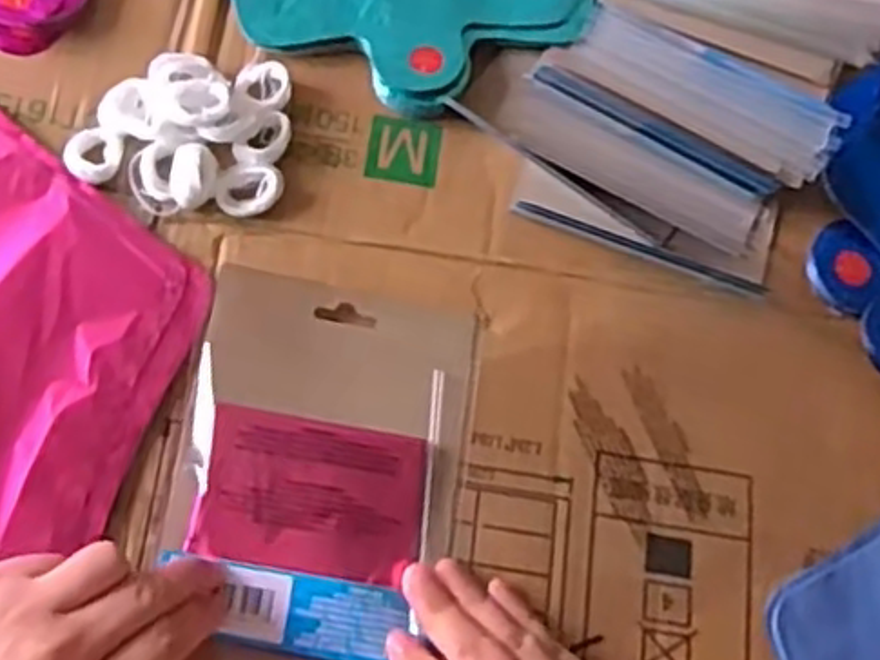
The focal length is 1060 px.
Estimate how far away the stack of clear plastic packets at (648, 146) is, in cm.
47.8
